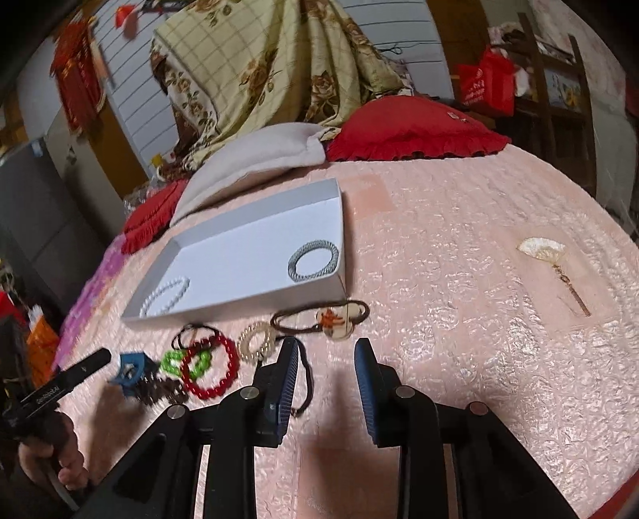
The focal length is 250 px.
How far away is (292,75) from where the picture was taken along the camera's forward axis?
67.5 centimetres

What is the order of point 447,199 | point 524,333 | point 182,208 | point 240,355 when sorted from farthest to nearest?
point 182,208 > point 447,199 > point 240,355 > point 524,333

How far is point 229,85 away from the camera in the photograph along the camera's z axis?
30.08 inches

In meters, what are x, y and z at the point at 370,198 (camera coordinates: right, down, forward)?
(0.068, -0.118, 0.323)

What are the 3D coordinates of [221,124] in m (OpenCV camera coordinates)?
(-0.447, -0.712, 0.872)

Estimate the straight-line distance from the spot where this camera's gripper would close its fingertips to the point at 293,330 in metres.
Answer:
0.080

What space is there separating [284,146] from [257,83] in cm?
66.2

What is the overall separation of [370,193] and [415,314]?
0.218 m

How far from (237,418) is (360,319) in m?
0.140

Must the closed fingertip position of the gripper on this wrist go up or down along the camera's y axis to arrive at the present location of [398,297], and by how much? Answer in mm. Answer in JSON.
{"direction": "up", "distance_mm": 25}

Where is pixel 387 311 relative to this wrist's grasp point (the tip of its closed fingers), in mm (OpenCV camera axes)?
(52, -14, 63)

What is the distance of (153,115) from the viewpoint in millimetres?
878

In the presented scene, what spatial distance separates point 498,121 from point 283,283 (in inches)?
42.21

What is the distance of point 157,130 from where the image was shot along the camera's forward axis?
3.114ft

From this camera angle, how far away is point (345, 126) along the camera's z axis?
50.6 centimetres

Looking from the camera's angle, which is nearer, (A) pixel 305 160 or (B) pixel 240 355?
(B) pixel 240 355

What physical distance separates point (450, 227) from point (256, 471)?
28.4 centimetres

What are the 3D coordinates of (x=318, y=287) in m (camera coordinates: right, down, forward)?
(-0.003, 0.003, 0.203)

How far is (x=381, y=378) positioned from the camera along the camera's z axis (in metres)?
0.087

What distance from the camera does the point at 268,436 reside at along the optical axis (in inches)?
2.59

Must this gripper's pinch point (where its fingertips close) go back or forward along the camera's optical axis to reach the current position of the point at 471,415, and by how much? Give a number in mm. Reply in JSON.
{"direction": "back", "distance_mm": 68}

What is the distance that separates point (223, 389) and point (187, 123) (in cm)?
119.5

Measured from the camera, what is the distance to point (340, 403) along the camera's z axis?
0.152 meters

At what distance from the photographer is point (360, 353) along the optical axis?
0.107 metres

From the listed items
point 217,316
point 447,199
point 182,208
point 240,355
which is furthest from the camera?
point 182,208

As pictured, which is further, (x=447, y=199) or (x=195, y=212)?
(x=195, y=212)
